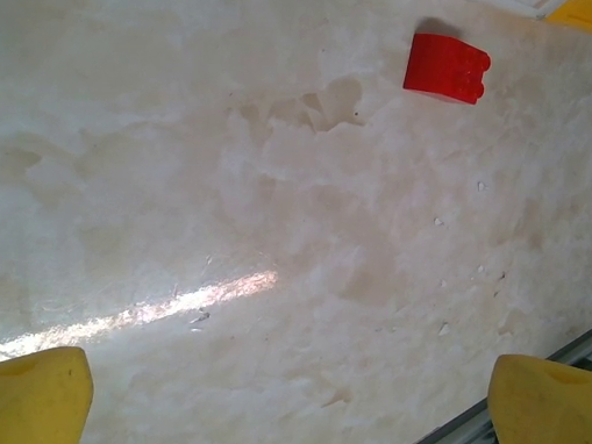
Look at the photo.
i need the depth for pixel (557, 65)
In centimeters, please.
About 36.3 centimeters.
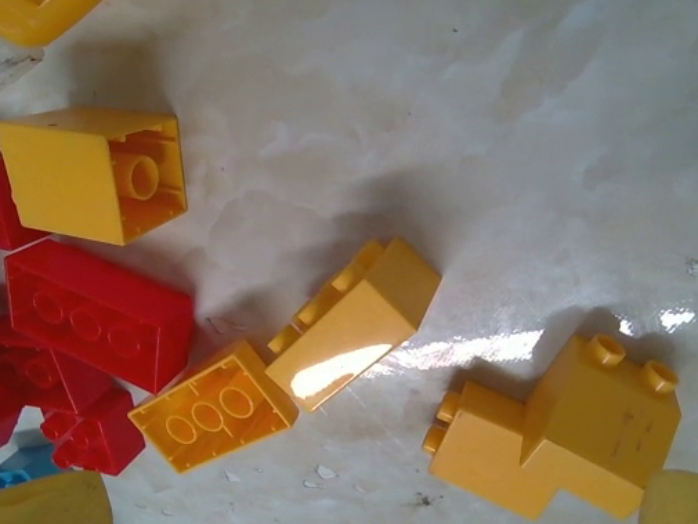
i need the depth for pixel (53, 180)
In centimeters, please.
About 15.9 centimeters.
